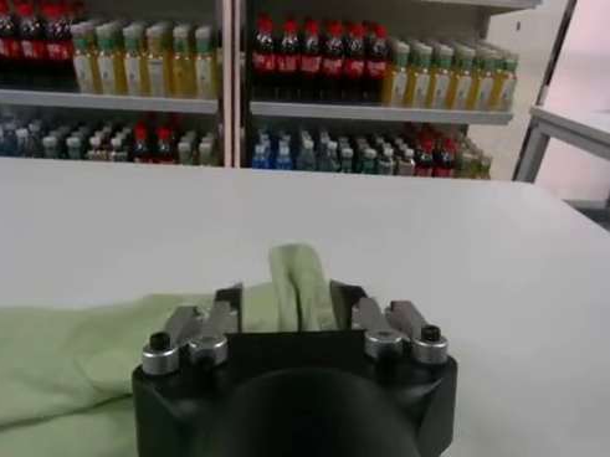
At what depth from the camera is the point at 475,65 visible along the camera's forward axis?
4.411 ft

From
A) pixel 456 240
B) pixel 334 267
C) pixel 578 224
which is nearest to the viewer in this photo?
pixel 334 267

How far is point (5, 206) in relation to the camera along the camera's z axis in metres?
0.419

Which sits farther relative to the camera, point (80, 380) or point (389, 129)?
point (389, 129)

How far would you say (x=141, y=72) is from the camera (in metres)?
1.267

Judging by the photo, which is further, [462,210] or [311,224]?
[462,210]

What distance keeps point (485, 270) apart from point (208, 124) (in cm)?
135.0

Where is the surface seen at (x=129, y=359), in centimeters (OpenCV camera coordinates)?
(-11.1, 8.3, 25.6)

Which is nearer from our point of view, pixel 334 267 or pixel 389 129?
pixel 334 267

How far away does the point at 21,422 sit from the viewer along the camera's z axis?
0.212m

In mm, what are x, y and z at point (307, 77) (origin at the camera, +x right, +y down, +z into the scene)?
(7, -484, 1326)

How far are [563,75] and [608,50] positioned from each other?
0.216 metres

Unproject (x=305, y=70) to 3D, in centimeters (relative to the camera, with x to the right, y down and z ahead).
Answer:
(-0.1, -50.1, 130.7)

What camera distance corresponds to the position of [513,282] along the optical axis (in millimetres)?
370

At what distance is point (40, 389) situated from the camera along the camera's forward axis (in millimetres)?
226

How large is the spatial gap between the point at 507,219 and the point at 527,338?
0.714 ft

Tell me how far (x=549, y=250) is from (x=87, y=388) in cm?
43.2

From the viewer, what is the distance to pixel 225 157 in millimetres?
1286

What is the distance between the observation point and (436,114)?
4.456ft

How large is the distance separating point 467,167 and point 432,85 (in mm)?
315

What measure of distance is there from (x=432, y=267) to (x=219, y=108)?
1029 mm

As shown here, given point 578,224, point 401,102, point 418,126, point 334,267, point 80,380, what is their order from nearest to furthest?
1. point 80,380
2. point 334,267
3. point 578,224
4. point 401,102
5. point 418,126

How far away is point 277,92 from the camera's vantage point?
4.397 feet
